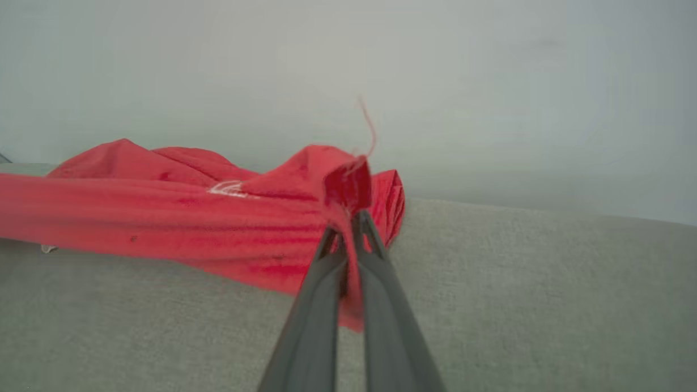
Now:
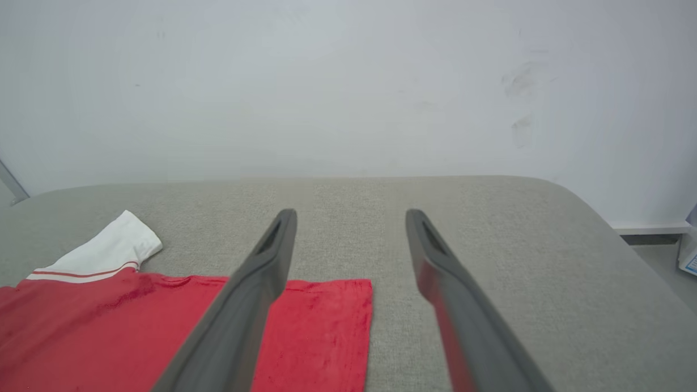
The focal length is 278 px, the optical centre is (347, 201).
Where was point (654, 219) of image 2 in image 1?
out of view
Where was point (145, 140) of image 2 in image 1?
[55, 95]
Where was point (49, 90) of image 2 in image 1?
out of view
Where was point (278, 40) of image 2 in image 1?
out of view
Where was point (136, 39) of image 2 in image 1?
out of view
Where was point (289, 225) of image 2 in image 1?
moved
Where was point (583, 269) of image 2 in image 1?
out of view
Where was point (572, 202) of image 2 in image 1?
out of view
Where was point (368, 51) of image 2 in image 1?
out of view
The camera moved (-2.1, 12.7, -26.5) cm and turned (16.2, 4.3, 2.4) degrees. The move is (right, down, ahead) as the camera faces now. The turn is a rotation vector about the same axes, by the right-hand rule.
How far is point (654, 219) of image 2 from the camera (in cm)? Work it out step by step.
In image 1: out of view, so can't triangulate
Estimated depth ≈ 69.0 cm
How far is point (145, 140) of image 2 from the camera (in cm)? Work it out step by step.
In image 1: (55, 95)
Lens distortion: too large to triangulate
Estimated depth ≈ 71.2 cm
